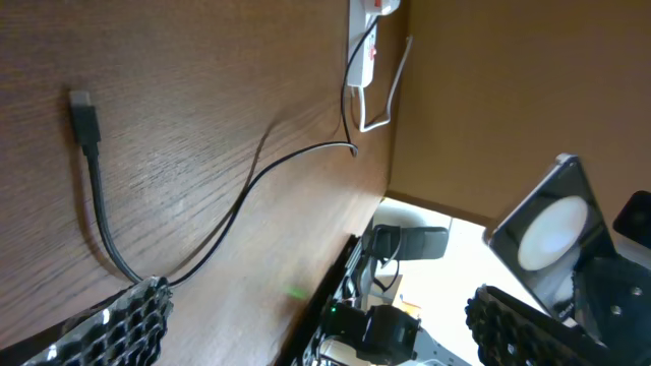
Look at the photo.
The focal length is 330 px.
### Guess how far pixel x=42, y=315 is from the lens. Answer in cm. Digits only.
17.0

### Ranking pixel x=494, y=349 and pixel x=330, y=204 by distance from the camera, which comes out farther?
pixel x=330, y=204

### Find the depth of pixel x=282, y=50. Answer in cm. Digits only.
32.2

